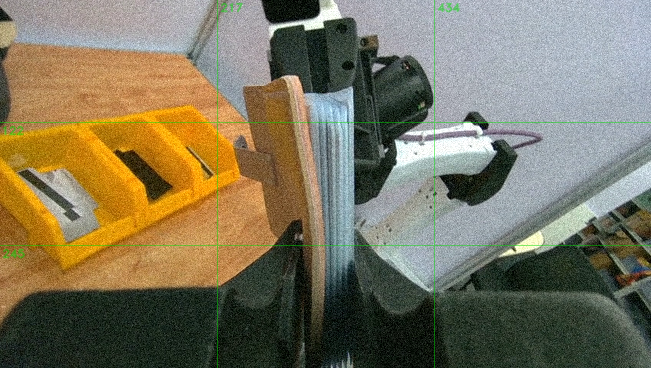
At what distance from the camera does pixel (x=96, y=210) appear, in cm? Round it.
50

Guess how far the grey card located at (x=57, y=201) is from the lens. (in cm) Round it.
47

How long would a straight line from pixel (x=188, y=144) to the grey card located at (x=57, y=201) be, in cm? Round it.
29

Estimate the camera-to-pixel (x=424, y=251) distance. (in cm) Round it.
94

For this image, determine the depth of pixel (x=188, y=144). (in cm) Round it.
72

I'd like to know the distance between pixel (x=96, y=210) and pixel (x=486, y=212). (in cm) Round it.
83

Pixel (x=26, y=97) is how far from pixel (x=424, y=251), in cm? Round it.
93

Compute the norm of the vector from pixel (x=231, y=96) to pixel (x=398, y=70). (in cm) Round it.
84

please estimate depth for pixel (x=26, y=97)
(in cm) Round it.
55

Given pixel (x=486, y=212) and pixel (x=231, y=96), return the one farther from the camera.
pixel (x=231, y=96)

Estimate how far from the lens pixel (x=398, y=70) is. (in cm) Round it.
30

